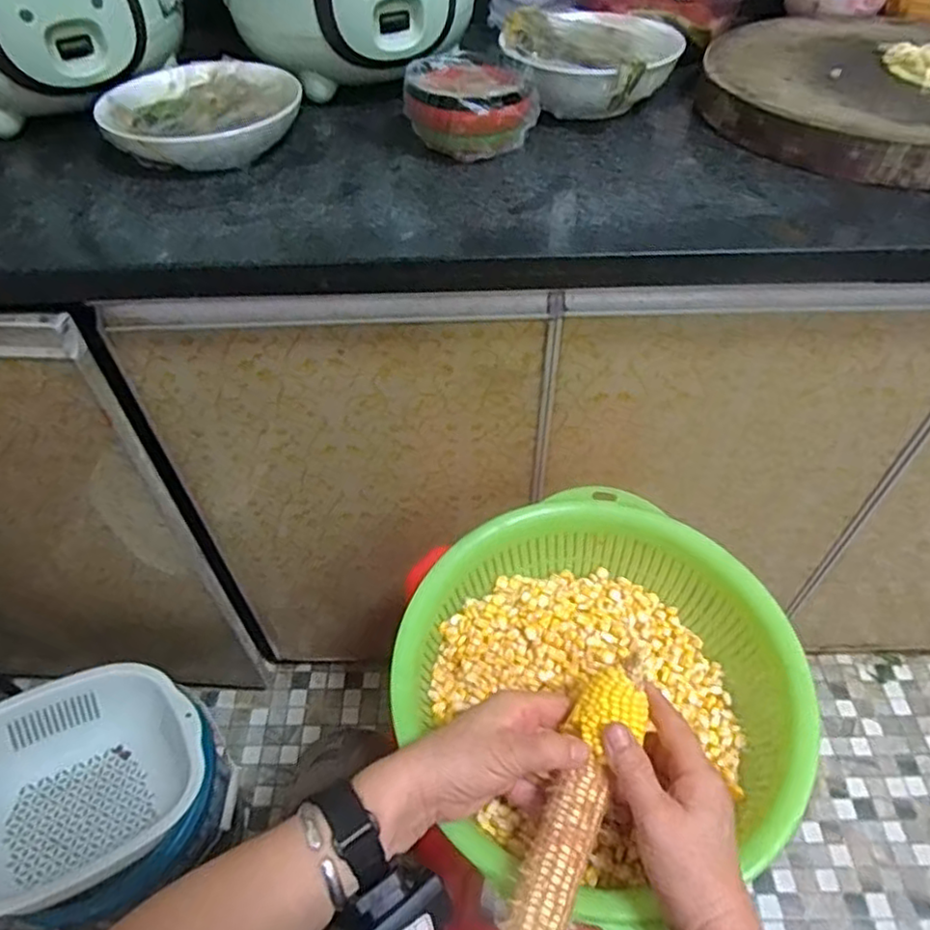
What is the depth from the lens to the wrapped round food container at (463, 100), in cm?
59.8
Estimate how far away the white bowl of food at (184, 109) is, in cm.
62.4
